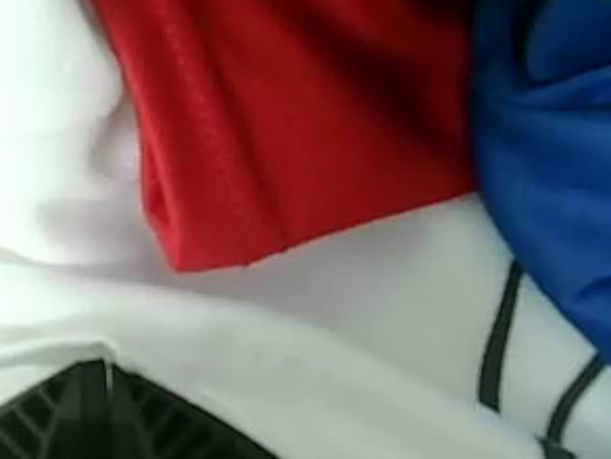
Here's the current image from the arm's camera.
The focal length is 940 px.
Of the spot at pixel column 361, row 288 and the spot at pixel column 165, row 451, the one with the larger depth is the spot at pixel column 361, row 288.
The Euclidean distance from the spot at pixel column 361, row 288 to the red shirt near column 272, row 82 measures 0.032 metres.
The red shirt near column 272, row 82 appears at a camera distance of 0.135 metres.
